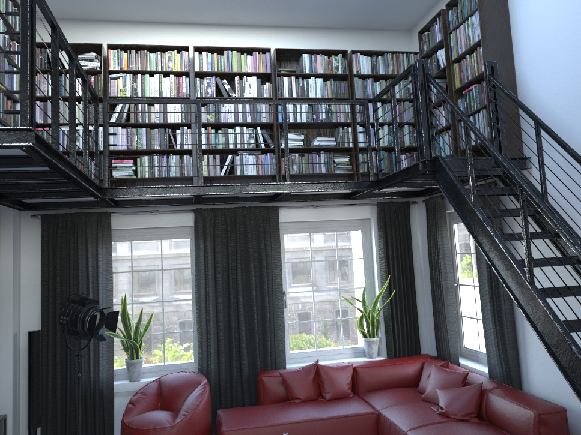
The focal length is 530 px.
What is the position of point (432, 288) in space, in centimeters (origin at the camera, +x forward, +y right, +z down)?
(599, 160, 79)

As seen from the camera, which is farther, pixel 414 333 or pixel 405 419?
pixel 414 333

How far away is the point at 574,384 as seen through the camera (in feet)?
9.19

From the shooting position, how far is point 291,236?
6.22 metres

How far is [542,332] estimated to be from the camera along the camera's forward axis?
3032mm

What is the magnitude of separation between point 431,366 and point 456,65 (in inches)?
116

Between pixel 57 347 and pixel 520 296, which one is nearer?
pixel 520 296

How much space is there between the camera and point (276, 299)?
5.86 m

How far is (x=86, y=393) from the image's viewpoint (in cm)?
543

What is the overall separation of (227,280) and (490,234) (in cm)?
312

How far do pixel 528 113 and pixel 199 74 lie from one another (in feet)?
11.3

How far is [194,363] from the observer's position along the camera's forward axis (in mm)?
5879

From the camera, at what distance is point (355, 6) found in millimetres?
5804

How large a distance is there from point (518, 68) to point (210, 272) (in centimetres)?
360

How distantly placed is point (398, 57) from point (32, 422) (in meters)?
5.48

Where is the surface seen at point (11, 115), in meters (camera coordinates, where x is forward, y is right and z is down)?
(4.53, -2.38, -0.87)

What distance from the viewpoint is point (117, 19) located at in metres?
5.85

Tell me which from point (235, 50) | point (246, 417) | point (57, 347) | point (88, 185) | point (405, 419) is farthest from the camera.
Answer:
point (235, 50)

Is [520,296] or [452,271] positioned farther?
[452,271]

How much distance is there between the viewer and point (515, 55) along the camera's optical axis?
4495 millimetres

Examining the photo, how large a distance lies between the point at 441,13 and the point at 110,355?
15.7 ft

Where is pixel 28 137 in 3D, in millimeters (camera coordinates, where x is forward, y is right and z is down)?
(2657, -1307, -402)

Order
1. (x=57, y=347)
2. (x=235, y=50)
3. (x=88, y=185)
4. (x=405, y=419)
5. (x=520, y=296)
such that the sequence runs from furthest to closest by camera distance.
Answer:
(x=235, y=50)
(x=57, y=347)
(x=405, y=419)
(x=88, y=185)
(x=520, y=296)
